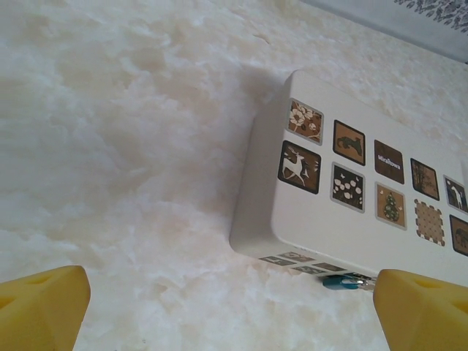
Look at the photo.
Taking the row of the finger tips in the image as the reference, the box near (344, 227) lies above it.
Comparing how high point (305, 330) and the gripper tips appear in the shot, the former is lower.
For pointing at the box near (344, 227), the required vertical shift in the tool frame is down.
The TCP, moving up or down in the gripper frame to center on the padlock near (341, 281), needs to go 141 mm down.
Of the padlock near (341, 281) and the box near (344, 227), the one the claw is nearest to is the box.
